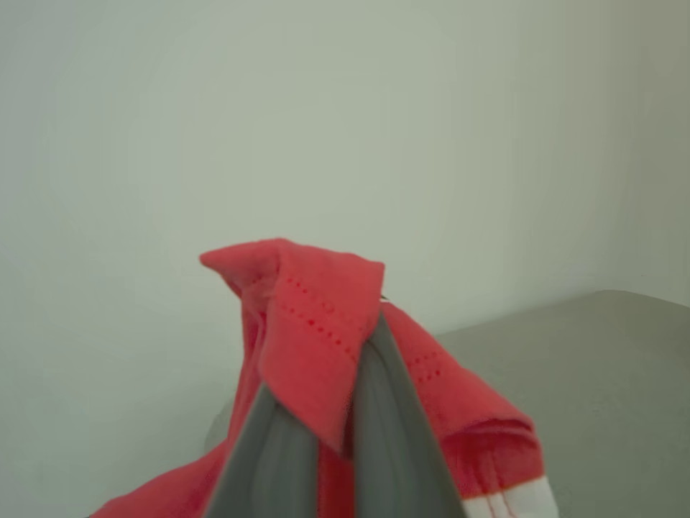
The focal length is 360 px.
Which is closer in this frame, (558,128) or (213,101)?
(213,101)

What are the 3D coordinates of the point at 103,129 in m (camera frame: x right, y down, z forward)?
(-0.341, -0.183, 0.468)

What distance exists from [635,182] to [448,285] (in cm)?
63.1

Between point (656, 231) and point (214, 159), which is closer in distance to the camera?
point (214, 159)

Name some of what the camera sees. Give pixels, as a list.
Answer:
- garment [305, 317]

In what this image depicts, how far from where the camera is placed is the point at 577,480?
43.7cm

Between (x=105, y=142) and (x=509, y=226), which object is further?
(x=509, y=226)

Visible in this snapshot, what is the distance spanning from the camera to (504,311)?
929 millimetres

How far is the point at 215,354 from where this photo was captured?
644mm

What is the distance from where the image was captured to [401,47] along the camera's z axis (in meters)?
0.599

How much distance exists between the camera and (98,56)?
438 millimetres

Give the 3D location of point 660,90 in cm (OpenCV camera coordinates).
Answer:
(79.7, -42.5, 90.5)

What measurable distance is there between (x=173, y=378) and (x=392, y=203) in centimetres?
52.4

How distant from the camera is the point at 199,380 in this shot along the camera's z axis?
0.647m

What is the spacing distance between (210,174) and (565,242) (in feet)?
2.870

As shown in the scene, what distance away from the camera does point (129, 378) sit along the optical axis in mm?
591

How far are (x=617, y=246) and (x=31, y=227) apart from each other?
1.354 m

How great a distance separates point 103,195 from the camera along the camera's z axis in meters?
0.492
